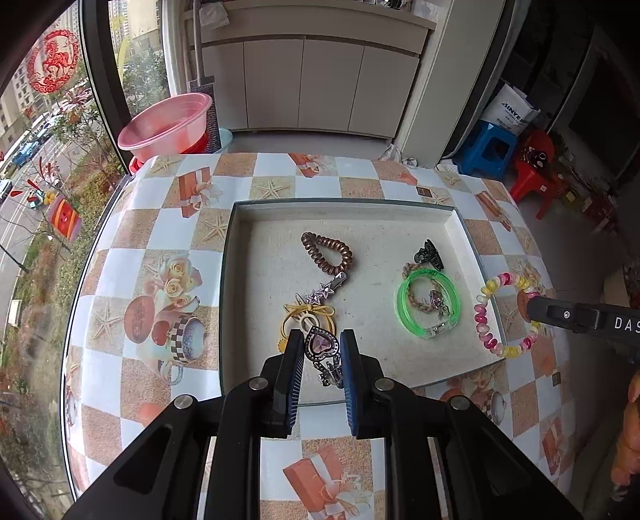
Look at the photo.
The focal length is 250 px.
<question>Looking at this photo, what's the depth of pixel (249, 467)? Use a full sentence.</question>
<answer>Pixel (249, 467) lies at roughly 4cm from the camera.</answer>
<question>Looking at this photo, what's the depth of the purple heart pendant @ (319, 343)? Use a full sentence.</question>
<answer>The purple heart pendant @ (319, 343) lies at roughly 13cm from the camera.</answer>
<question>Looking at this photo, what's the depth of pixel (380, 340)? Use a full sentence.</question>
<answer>Pixel (380, 340) lies at roughly 23cm from the camera.</answer>
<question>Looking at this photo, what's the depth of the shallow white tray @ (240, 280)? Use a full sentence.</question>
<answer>The shallow white tray @ (240, 280) lies at roughly 25cm from the camera.</answer>
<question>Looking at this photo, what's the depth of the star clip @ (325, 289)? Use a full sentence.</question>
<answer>The star clip @ (325, 289) lies at roughly 24cm from the camera.</answer>
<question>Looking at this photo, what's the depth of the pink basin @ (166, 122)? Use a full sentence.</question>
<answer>The pink basin @ (166, 122) lies at roughly 74cm from the camera.</answer>
